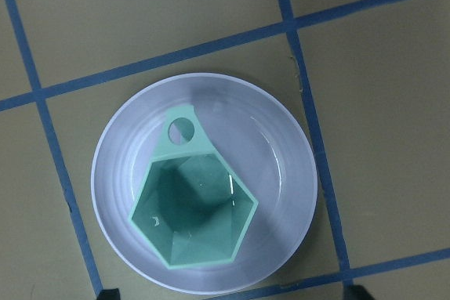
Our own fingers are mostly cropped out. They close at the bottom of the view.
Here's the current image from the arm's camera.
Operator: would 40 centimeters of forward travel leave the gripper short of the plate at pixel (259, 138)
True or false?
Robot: False.
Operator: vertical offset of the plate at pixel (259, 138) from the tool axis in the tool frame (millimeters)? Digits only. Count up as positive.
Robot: 62
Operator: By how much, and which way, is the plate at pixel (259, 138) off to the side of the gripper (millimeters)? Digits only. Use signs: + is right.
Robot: 39
